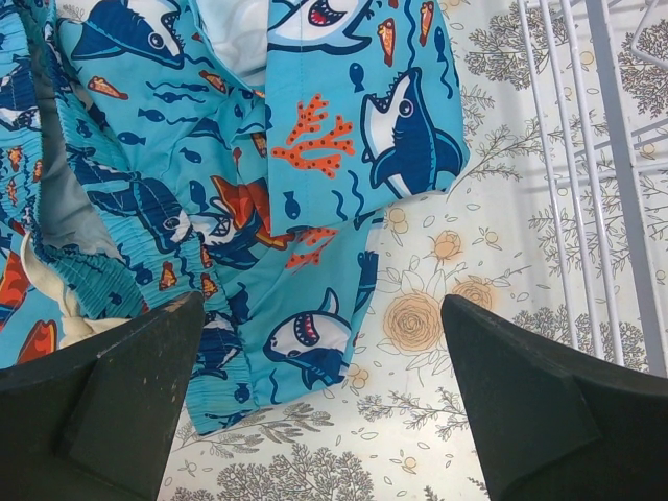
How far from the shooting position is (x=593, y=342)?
26.3 cm

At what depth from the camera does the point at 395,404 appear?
271 mm

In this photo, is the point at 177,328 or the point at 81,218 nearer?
the point at 177,328

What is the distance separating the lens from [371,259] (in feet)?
0.835

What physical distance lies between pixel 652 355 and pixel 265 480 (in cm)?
23.5

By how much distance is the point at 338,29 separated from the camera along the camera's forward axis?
225 millimetres

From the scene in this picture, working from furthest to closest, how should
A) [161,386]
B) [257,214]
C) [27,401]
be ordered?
[257,214] → [161,386] → [27,401]

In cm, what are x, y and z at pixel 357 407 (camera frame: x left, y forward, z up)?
(-2.1, 27.3, -10.2)

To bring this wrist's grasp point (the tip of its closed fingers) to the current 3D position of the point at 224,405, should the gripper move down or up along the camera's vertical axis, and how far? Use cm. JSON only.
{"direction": "down", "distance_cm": 7.1}

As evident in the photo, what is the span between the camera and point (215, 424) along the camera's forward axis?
247 mm

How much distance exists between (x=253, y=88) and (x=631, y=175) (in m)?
0.185

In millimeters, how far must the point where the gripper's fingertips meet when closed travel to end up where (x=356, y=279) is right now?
99

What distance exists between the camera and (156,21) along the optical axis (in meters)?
0.262

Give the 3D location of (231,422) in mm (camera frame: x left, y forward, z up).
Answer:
(58, 250, -103)

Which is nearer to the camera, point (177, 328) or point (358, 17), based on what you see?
point (177, 328)

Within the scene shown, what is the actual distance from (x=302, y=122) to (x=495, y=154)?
0.137 metres

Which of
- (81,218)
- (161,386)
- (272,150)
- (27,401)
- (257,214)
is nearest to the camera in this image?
(27,401)

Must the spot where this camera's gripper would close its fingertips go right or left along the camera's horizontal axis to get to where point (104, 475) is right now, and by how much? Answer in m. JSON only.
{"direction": "left", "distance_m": 0.046}

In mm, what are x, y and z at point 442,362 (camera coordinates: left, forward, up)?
(-77, 270, -72)

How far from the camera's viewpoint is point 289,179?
0.218 metres

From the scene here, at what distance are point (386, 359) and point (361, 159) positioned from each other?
0.435ft

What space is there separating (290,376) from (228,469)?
93 millimetres

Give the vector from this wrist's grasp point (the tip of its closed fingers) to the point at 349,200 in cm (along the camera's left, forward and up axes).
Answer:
(-1.4, 7.3, 4.7)

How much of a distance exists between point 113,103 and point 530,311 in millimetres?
297

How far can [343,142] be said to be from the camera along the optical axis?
0.224 m

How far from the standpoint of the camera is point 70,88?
0.813 ft

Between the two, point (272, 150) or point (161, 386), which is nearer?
point (161, 386)
